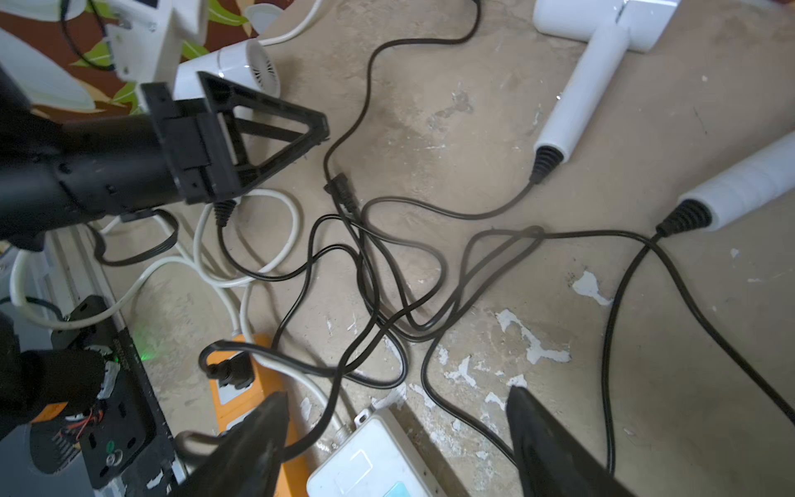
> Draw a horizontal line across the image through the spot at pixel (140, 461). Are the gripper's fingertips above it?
Yes.
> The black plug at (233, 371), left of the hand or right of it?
The answer is left.
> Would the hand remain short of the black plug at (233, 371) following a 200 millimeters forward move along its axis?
no
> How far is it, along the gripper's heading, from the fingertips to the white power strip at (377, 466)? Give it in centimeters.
The white power strip at (377, 466) is 5.6 centimeters ahead.
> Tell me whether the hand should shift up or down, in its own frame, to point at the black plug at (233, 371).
In the gripper's frame, pointing straight at the black plug at (233, 371) requires the gripper to move down.
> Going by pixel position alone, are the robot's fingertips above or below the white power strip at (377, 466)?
In the image, the robot's fingertips are above the white power strip at (377, 466).
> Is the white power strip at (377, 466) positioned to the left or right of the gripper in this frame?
Going by the photo, left.
